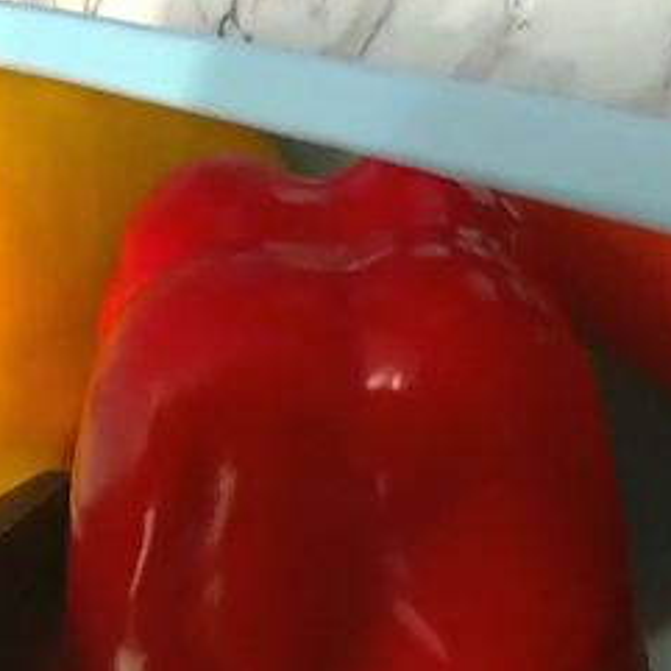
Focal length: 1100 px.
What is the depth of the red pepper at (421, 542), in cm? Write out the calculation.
Real span ≈ 5.5 cm
Opposite edges: (73, 542), (625, 542)
Apparent span = 625 − 73 = 552 px
Distance from the camera = focal length × real span / apparent span = 1100 × 5.5 / 552 = 11.0 cm
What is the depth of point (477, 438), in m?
0.105
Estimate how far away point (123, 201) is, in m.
0.147
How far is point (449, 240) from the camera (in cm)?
11.3
